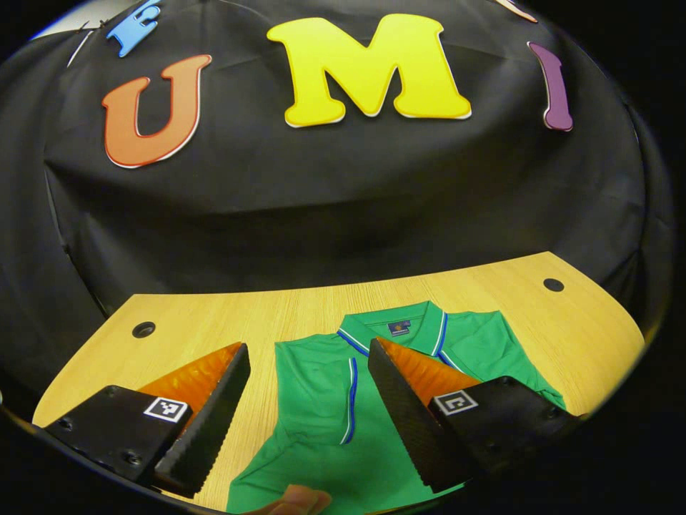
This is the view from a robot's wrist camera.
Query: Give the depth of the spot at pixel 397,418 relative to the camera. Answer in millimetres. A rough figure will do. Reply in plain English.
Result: In camera coordinates, the spot at pixel 397,418 has a depth of 89 mm.
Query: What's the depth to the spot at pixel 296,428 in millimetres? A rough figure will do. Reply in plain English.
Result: The distance from the camera to the spot at pixel 296,428 is 204 mm.
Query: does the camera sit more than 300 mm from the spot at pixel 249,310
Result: yes
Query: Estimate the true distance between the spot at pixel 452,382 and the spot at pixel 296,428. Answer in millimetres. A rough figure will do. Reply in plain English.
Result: Between the spot at pixel 452,382 and the spot at pixel 296,428, the distance is 229 mm.
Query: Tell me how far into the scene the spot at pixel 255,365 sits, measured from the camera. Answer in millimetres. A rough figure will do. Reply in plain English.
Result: The distance between the lens and the spot at pixel 255,365 is 307 mm.
